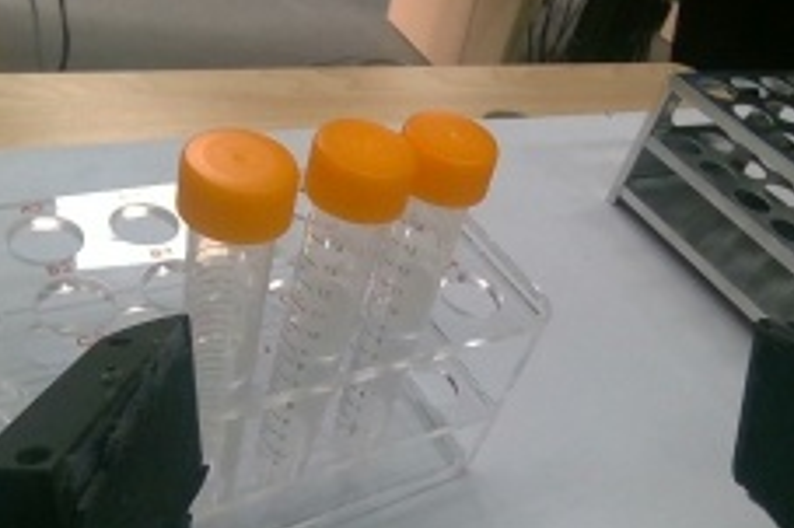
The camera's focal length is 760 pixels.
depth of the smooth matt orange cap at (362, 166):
14 cm.
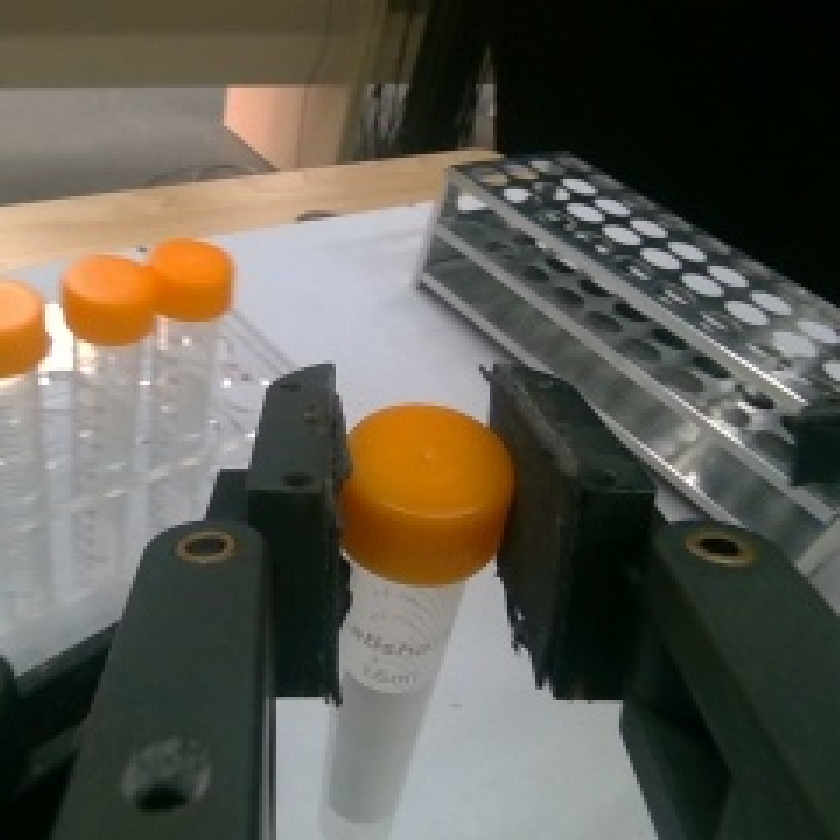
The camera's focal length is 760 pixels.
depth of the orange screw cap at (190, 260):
18 cm.
